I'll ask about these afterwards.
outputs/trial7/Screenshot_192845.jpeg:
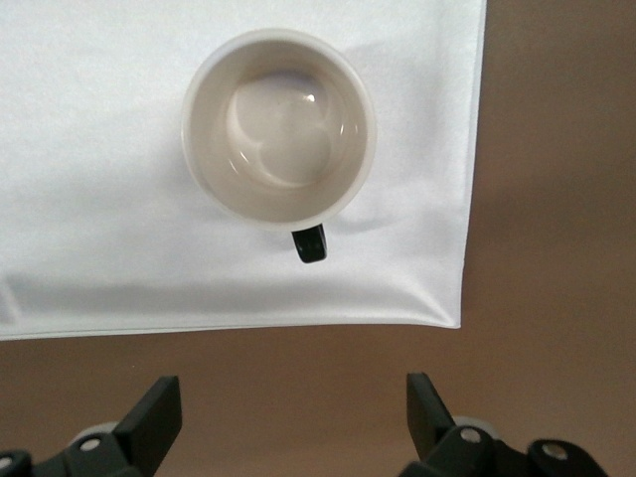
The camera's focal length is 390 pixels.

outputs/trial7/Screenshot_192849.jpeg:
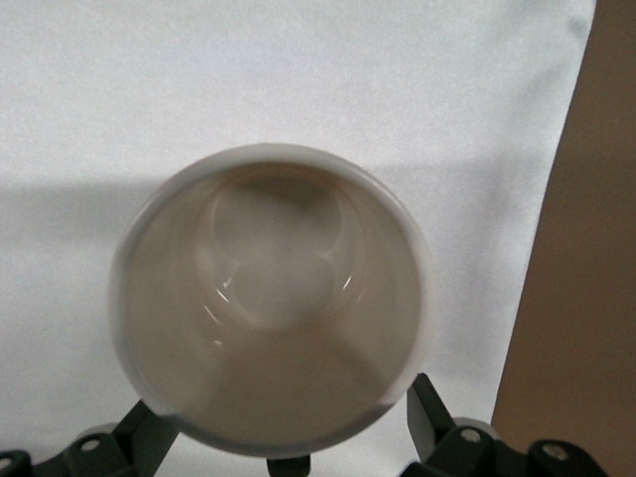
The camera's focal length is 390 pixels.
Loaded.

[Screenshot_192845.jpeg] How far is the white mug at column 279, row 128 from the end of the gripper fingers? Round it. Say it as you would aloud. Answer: seventeen centimetres
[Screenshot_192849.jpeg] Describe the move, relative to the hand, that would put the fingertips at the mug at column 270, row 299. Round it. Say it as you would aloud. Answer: left: one centimetre, up: three centimetres, forward: two centimetres
